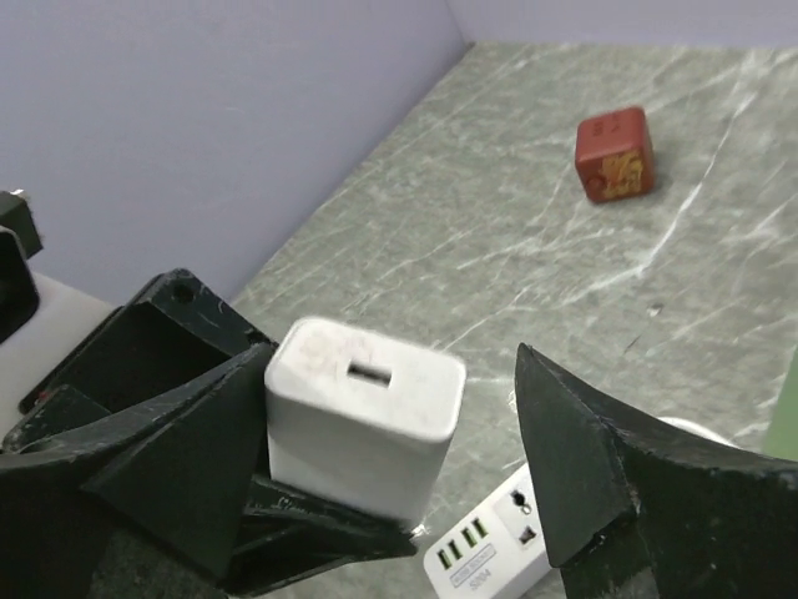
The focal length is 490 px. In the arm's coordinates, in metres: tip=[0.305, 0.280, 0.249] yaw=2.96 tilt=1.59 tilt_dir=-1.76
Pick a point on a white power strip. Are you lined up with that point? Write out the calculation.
White power strip: pixel (493, 549)
Spot straight below the gripper: (390, 357)
Error right in the image ≈ -0.060 m, after correcting for the viewing angle (in raw pixels, the point is right of the landing spot)
Error up in the image ≈ -0.002 m
Image right, in the arm's axes = (cos(yaw), sin(yaw)) = (cos(2.96), sin(2.96)) = (-0.984, 0.181)
Image up, in the arm's axes = (-sin(yaw), cos(yaw)) = (-0.181, -0.984)
Move = error right · image right + error up · image up = -0.060 · (-0.984, 0.181) + (-0.002) · (-0.181, -0.984) = (0.059, -0.009) m
New position = tip + move = (0.305, 0.280) + (0.059, -0.009) = (0.364, 0.271) m
Length of the move = √(0.059² + (-0.009)²) = 0.060 m
Lined up (within 0.02 m)? 0.060 ≥ 0.02, so no
